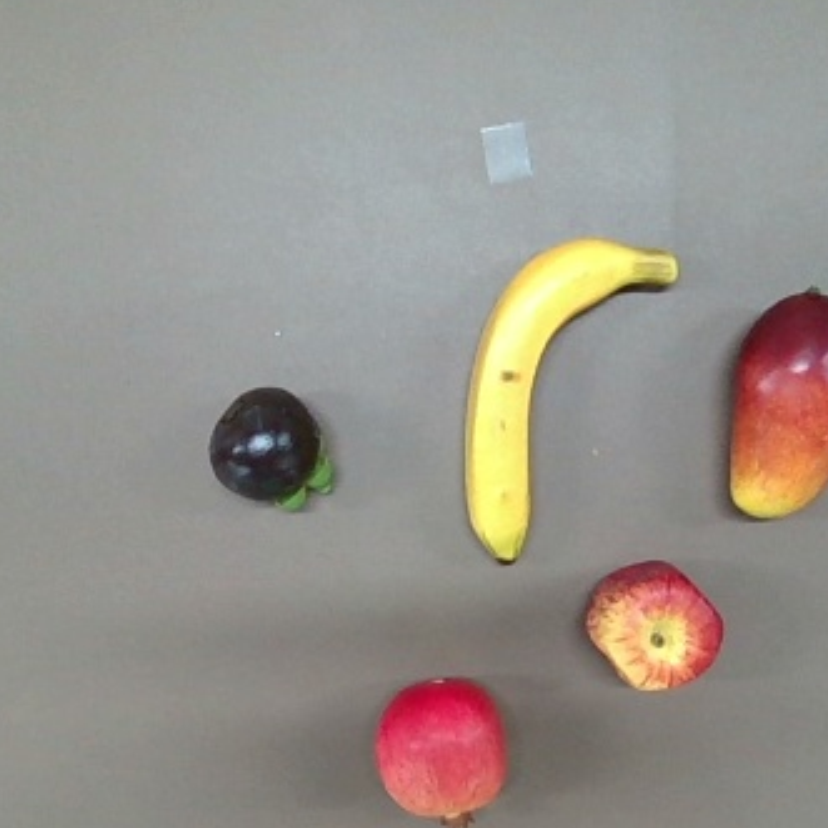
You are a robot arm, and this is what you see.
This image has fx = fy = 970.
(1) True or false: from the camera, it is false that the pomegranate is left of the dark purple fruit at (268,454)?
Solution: True
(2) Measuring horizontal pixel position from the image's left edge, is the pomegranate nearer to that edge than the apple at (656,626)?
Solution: Yes
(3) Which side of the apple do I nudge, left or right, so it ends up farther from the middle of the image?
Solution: Left
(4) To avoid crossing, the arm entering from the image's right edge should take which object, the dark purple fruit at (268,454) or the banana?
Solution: The banana
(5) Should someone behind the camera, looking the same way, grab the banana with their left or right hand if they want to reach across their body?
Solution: Left
